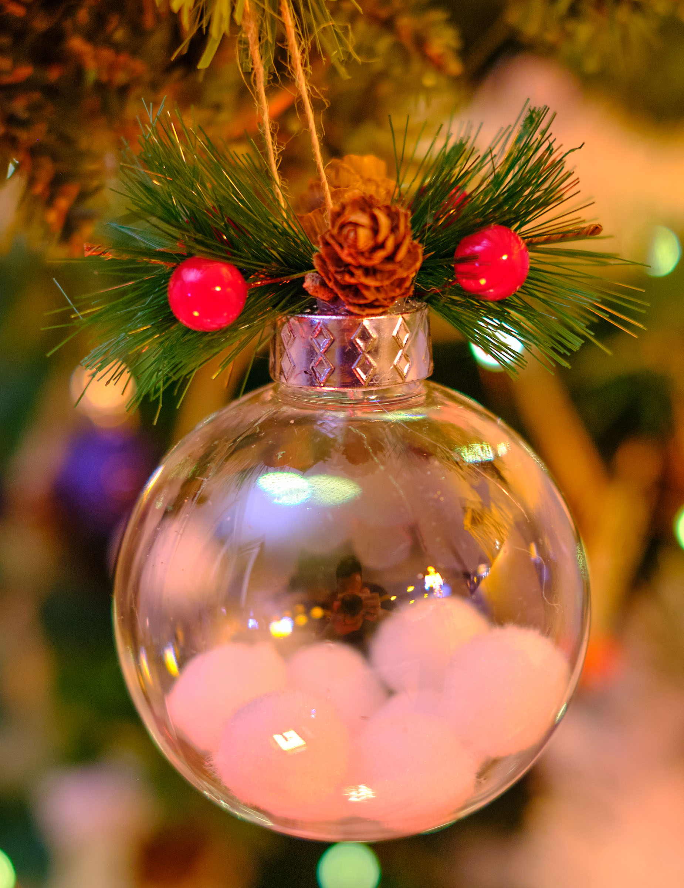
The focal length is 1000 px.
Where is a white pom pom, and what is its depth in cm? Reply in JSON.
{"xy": [285, 755], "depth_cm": 16.4}
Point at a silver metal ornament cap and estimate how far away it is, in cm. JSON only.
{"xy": [352, 349], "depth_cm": 17.2}
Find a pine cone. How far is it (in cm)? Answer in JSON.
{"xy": [365, 256], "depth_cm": 15.8}
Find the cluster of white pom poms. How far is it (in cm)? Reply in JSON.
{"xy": [365, 726], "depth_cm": 16.1}
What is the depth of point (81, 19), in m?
0.215
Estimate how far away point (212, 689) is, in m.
0.170
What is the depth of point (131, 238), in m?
0.175
